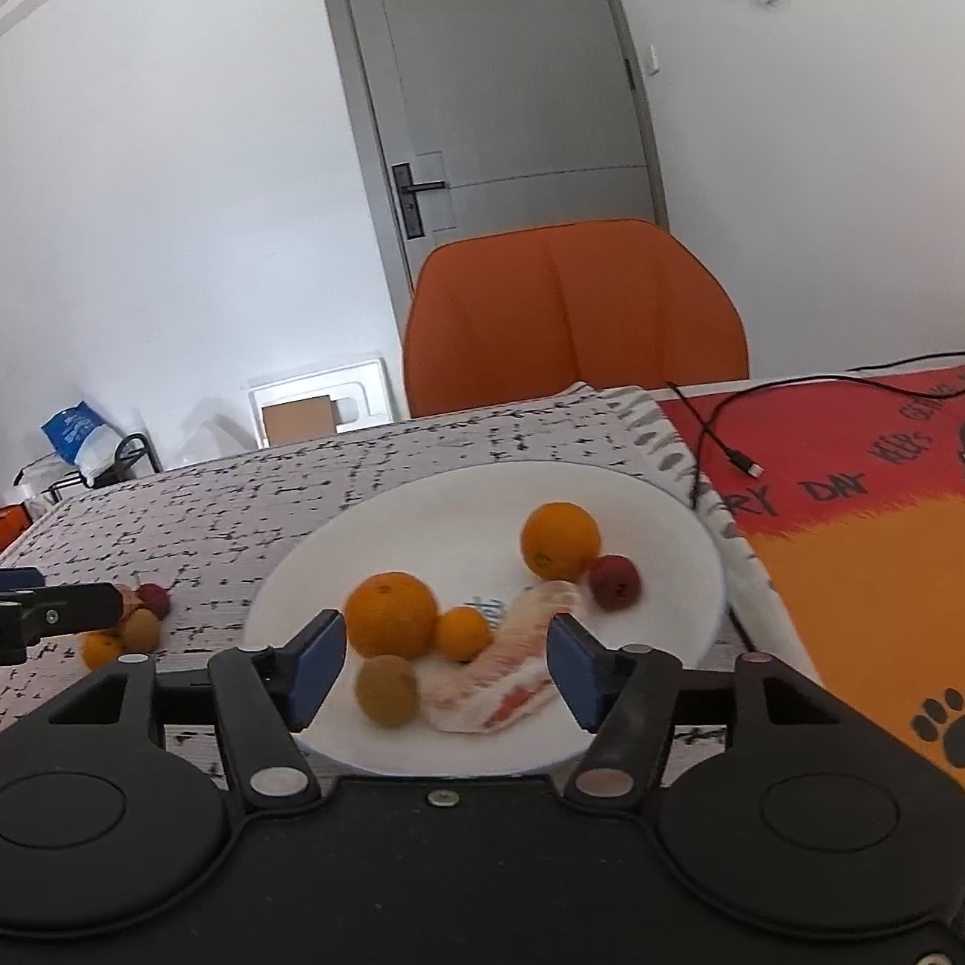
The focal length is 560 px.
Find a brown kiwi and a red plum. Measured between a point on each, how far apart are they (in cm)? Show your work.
Brown kiwi: pixel (386, 691), depth ≈ 19.7 cm
Red plum: pixel (614, 582), depth ≈ 22.7 cm
Offset in the image plane ≈ 10.1 cm
Depth offset = 22.7 − 19.7 = 3.0 cm
Straight-line distance = √(offset in the image plane² + depth offset²) = √(10.1² + 3.0²) = 10.5 cm
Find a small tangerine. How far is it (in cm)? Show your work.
Pixel: (462, 633)
Edge pixels: (438, 654), (482, 614)
Span in the image = √((482 − 438)² + (654 − 614)²) = 59 px
Real span ≈ 2.5 cm
Distance from the camera = focal length × real span / span in the image = 560 × 2.5 / 59 = 23.7 cm
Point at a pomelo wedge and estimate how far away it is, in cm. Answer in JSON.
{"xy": [502, 682], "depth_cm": 19.4}
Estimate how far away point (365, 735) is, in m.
0.19
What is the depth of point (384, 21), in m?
1.21
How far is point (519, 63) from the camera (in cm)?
126.9
